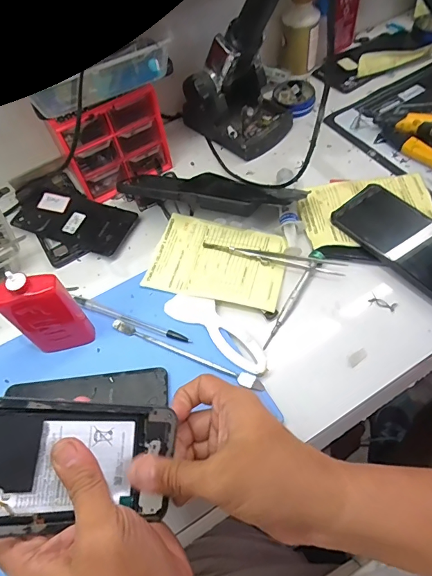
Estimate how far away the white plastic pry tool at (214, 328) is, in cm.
41.8
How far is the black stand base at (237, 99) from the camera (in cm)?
53.4
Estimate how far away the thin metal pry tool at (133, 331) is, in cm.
40.5
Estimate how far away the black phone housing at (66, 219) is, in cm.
52.5
